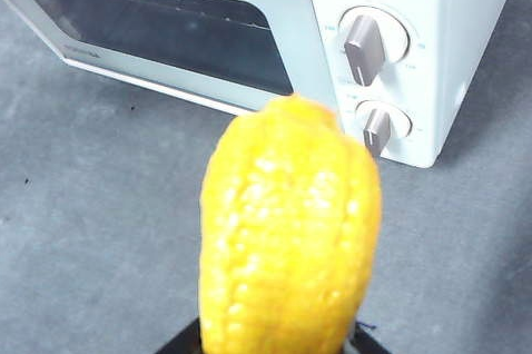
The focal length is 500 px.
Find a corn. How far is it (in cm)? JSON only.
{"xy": [285, 267], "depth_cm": 9.6}
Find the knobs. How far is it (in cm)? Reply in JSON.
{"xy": [365, 47], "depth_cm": 24.0}
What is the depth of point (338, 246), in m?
0.097
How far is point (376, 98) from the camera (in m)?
0.300
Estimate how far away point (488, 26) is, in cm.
34.2
